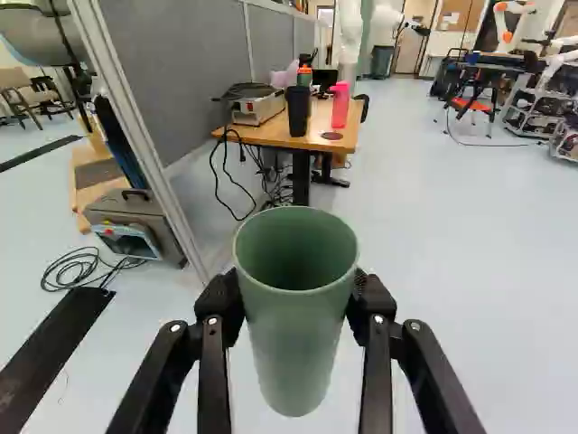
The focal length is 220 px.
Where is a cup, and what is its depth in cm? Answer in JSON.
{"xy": [295, 253], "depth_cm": 17.2}
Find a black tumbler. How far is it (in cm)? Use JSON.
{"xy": [298, 95], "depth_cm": 77.8}
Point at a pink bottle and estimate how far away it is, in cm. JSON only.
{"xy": [341, 117], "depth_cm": 95.5}
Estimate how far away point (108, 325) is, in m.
0.97
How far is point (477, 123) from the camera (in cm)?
351.8
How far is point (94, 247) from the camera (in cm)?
136.6
